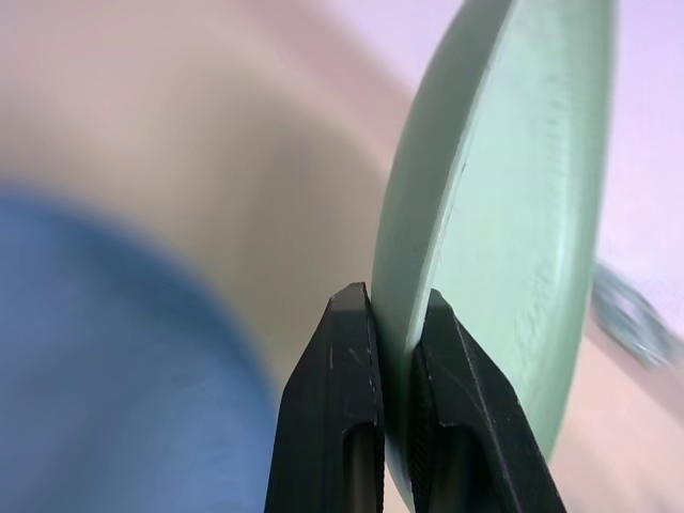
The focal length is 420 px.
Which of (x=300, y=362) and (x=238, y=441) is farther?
(x=238, y=441)

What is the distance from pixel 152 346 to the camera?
15.1 centimetres

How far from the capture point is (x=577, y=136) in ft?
0.65

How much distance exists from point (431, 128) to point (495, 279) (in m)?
0.11

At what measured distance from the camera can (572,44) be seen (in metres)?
0.17

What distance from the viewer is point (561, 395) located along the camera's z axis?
0.21m

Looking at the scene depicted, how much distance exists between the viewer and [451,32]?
83 mm

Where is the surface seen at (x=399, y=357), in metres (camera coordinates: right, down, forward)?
(0.010, 0.017, 0.072)

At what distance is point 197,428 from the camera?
14.7 centimetres

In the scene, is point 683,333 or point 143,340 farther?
point 683,333

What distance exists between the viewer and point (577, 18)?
0.16 meters

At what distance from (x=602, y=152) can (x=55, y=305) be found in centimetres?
25.1

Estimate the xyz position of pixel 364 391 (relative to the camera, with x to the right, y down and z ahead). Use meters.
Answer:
(0.003, 0.020, 0.062)

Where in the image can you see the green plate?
[502, 214]

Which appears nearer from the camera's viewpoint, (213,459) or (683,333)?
(213,459)

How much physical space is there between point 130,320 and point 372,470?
4.75 inches

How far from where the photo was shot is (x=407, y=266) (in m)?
0.07
